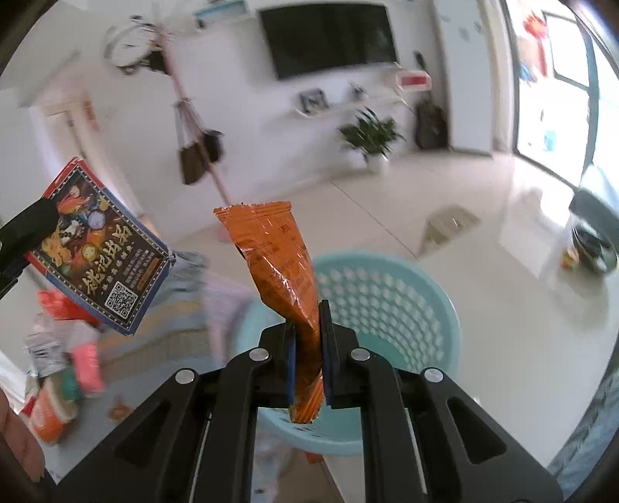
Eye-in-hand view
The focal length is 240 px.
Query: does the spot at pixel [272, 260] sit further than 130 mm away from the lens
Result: no
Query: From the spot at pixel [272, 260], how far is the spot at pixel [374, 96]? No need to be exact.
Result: roughly 2061 mm
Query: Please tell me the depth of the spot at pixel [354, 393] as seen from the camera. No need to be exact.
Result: roughly 64 mm
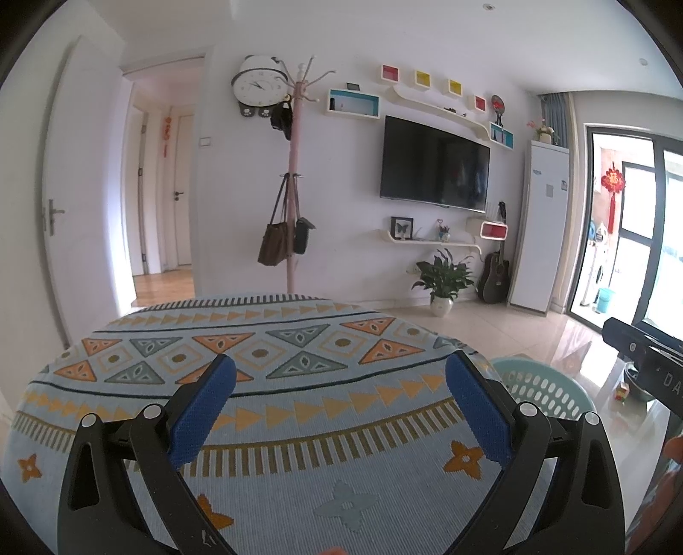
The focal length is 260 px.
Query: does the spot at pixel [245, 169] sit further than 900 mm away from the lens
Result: yes
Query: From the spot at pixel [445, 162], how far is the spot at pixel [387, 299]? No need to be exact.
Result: roughly 1203 mm
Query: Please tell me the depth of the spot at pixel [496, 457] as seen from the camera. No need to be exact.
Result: roughly 56 mm
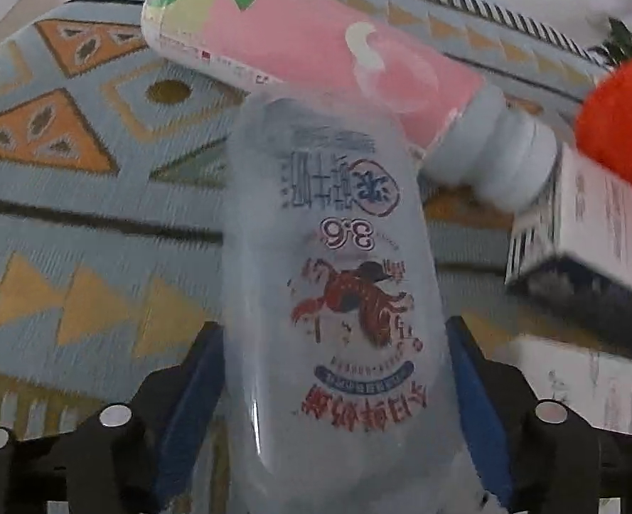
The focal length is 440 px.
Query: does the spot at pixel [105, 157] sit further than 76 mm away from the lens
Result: yes
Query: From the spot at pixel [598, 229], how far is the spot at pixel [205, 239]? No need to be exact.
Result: roughly 139 mm
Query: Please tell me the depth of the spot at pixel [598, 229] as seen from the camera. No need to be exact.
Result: roughly 134 mm
